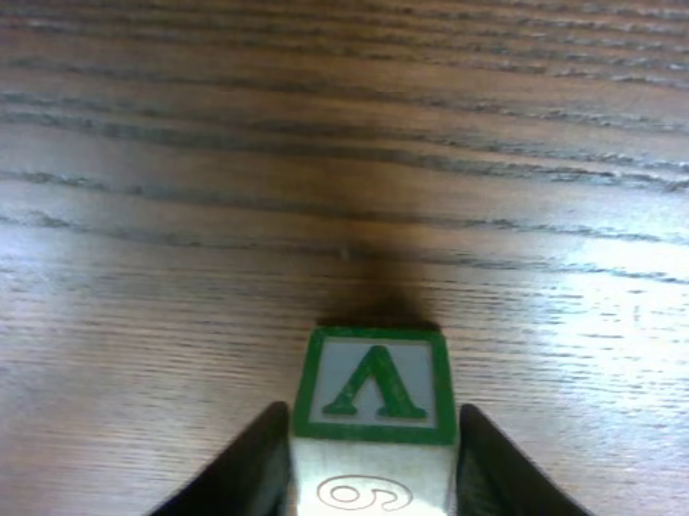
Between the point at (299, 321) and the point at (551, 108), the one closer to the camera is the point at (551, 108).
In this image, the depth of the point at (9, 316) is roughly 11.2cm.
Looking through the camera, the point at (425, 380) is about 8.7cm away.
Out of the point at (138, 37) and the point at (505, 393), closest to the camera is the point at (138, 37).
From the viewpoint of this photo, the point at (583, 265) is 9.0cm away.
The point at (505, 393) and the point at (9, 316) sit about 11.9cm from each other.
